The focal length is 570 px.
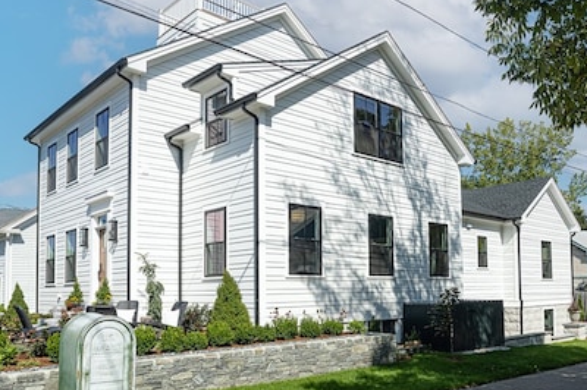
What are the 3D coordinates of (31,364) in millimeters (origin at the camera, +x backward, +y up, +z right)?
(-9106, -2645, -4051)

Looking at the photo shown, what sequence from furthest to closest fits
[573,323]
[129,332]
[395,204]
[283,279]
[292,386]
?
[573,323] → [395,204] → [283,279] → [292,386] → [129,332]

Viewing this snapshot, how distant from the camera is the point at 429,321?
15.6 metres

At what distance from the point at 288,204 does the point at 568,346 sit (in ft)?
33.2

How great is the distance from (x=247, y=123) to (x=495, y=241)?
1188 centimetres

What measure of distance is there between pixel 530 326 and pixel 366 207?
1014 centimetres

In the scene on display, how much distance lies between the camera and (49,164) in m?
22.4

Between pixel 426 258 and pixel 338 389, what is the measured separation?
8.02 metres

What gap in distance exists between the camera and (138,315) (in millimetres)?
15234

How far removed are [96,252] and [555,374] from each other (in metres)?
13.3

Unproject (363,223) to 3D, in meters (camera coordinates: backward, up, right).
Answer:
(-15.57, -0.79, 1.91)

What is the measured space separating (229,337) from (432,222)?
889 centimetres

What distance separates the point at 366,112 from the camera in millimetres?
16402

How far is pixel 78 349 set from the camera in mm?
7149

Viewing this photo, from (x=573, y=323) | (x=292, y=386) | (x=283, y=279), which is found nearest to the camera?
(x=292, y=386)

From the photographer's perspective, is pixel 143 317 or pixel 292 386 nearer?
pixel 292 386

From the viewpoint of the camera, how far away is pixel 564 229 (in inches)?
946

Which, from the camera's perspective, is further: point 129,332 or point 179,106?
point 179,106

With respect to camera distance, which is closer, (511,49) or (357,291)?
(511,49)

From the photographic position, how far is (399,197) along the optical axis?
55.0 feet

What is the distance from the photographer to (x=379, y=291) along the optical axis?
15.6m

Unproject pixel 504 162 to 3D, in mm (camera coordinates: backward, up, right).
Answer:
(-41844, 2448, 15644)

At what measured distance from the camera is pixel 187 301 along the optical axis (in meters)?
15.5
